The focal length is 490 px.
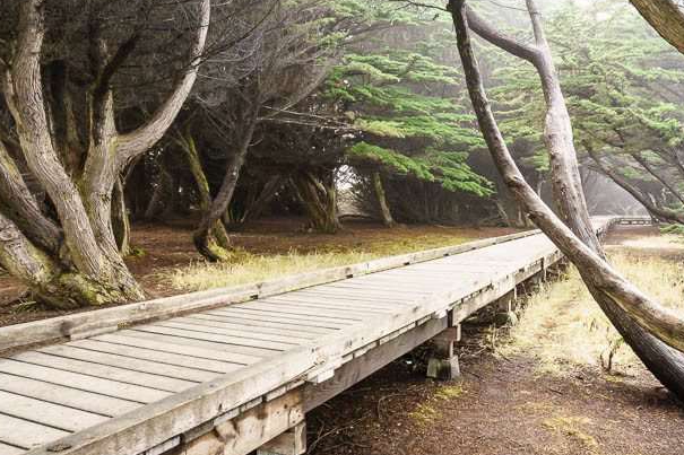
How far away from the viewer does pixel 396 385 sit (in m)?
4.83

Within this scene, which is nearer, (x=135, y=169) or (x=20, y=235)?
(x=20, y=235)

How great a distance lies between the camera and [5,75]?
6305 millimetres

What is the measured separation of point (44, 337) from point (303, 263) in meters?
6.43

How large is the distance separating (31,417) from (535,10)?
6408 millimetres

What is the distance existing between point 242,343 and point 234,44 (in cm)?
546

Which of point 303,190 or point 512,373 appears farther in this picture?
point 303,190

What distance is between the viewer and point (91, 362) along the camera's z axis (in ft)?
10.4

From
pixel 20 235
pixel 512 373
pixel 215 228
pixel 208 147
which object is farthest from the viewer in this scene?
pixel 208 147

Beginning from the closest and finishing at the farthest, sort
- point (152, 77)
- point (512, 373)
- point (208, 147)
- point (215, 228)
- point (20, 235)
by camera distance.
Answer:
point (512, 373) < point (20, 235) < point (152, 77) < point (215, 228) < point (208, 147)

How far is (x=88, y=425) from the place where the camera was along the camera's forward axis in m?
2.29

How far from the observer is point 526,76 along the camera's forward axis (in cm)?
1031

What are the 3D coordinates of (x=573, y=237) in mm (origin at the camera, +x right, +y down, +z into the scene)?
(1764, 77, 3453)

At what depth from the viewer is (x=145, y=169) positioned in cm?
1778

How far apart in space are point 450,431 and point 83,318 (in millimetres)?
2796

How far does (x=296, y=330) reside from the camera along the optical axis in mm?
3714

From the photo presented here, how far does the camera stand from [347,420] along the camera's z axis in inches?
161

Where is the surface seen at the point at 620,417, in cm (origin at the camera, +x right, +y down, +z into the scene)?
(233, 159, 375)

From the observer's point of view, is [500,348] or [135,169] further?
[135,169]

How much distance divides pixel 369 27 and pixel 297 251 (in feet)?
18.6

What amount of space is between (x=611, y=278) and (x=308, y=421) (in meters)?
2.68

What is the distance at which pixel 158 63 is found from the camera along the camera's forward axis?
744cm

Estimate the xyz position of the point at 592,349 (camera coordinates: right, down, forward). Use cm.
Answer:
(304, 148, 548)
